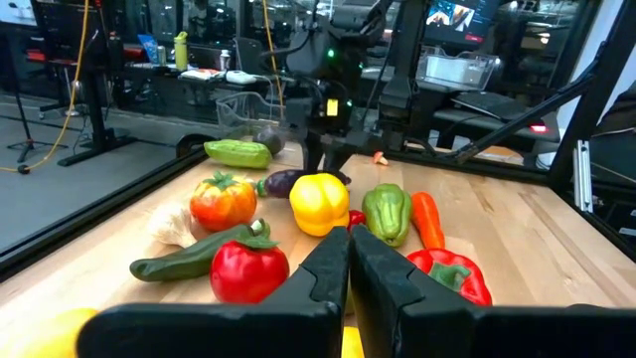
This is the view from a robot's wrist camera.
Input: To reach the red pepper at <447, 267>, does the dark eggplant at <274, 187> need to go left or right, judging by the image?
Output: right
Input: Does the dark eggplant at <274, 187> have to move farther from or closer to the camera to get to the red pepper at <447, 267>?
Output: closer
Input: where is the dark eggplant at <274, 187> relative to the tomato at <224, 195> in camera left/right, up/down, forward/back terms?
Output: 4.8cm right; 0.8cm up; 9.3cm forward
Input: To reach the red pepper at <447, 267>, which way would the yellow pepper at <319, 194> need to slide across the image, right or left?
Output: right
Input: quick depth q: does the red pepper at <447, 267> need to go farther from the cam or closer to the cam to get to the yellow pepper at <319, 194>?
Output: farther
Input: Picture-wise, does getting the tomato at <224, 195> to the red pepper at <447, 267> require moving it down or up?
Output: down
